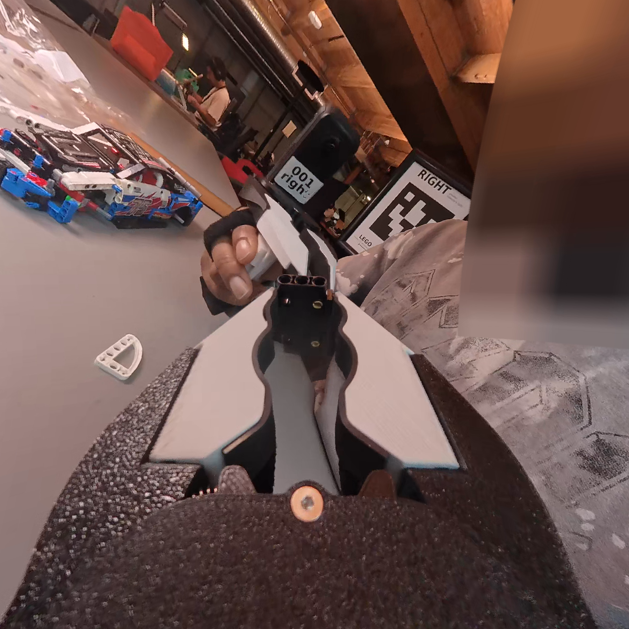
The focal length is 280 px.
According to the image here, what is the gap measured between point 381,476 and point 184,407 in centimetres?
5.2

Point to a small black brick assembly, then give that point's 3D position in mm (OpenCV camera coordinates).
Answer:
[303,306], at (-5, -3, 134)

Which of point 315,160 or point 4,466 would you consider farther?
point 315,160

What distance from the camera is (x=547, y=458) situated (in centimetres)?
20.2

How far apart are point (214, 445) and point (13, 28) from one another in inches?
26.54

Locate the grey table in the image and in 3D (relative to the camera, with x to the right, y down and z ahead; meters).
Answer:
(62, 295), at (-0.189, -0.014, 0.205)

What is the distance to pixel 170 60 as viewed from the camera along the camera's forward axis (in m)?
4.414

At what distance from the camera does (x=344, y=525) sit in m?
0.048

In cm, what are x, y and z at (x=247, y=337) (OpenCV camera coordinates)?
(-2.4, 0.8, 10.0)

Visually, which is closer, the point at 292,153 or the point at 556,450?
the point at 556,450

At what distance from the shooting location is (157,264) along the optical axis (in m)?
0.330

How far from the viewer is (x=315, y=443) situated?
28.9cm

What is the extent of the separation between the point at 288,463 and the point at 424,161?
30.49 inches

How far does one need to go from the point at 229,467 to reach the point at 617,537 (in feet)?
0.841

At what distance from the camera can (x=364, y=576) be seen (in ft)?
0.139

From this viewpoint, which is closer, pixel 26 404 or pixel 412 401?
pixel 412 401

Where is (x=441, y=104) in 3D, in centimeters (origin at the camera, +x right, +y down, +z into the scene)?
(165.1, -274.2, 382.9)

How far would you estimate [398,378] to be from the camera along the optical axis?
0.085 meters

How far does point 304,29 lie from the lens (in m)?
5.083
